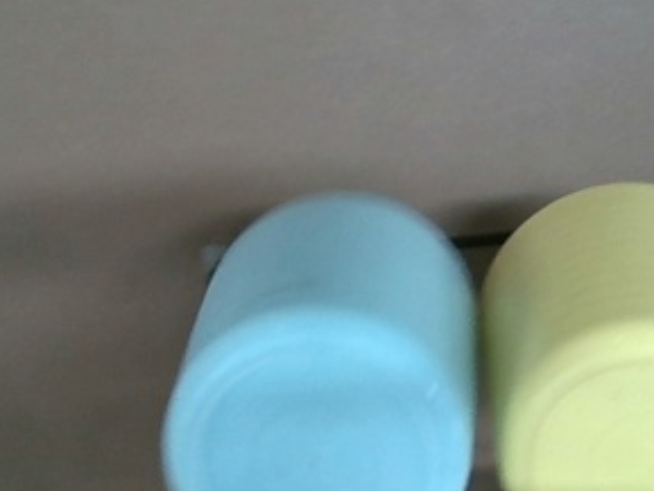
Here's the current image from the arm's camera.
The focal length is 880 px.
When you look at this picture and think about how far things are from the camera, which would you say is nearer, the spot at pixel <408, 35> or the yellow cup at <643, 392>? The yellow cup at <643, 392>.
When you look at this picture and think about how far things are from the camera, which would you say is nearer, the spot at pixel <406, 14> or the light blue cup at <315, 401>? The light blue cup at <315, 401>.
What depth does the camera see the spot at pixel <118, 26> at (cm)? 30.0cm.
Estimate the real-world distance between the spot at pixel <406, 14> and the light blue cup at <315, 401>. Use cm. 18.1cm.
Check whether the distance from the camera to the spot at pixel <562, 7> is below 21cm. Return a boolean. False
